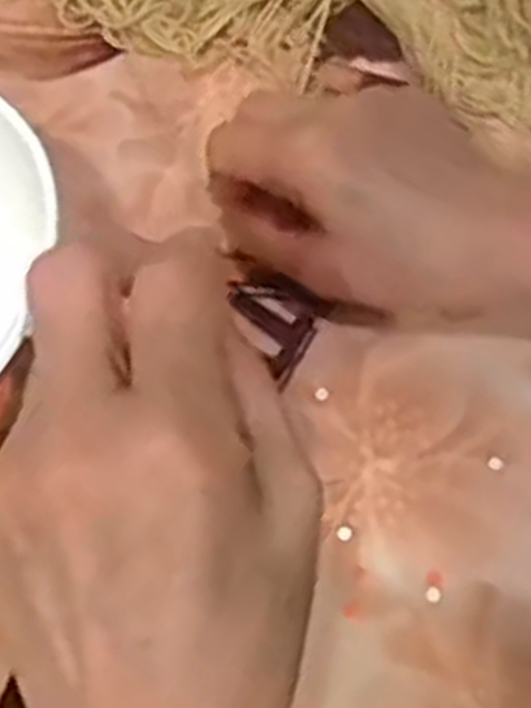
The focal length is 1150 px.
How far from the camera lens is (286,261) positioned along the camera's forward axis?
43.3 cm

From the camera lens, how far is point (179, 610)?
25.8 cm

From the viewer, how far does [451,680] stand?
1.282 feet

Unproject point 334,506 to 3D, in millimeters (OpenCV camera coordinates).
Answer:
(25, 54, 425)

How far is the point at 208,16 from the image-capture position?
1.735 ft

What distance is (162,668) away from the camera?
26.0 centimetres

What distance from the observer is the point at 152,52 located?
0.537m

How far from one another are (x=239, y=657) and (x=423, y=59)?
0.318 meters

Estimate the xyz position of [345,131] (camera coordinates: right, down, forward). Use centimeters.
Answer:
(2.8, -7.9, 40.3)

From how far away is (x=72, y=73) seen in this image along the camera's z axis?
0.542m

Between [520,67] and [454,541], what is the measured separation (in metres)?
0.204

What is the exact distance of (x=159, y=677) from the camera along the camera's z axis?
0.260 m

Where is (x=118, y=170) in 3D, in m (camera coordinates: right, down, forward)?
(-0.066, -0.083, 0.511)

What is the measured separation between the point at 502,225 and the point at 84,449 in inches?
8.01

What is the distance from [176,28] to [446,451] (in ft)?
0.784

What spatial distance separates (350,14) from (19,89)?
16.3 centimetres

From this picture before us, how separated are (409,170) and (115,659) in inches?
8.33

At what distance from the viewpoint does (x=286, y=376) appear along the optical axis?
44.9cm
